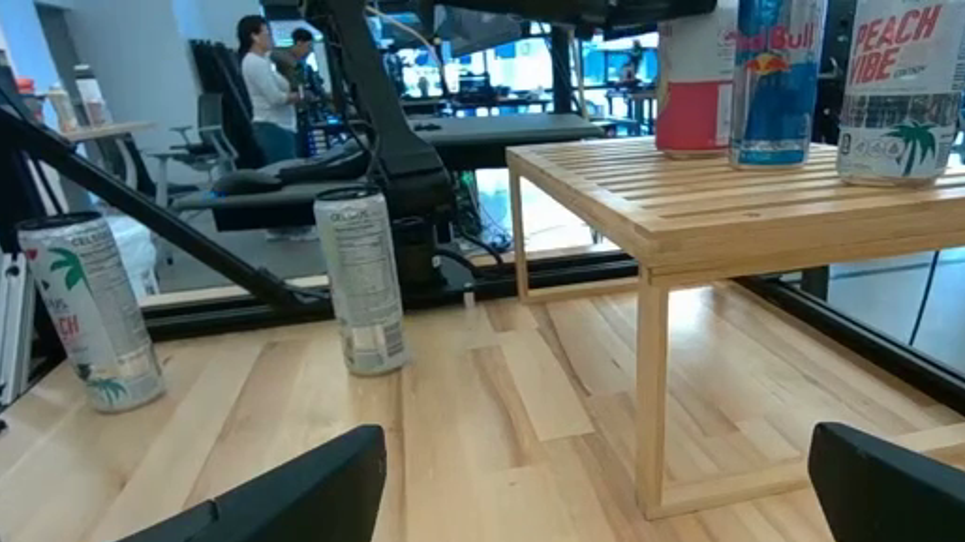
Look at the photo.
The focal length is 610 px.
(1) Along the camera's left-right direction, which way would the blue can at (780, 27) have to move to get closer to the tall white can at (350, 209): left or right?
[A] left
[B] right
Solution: [A] left
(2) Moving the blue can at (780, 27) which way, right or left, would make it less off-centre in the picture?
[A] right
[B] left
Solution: [B] left
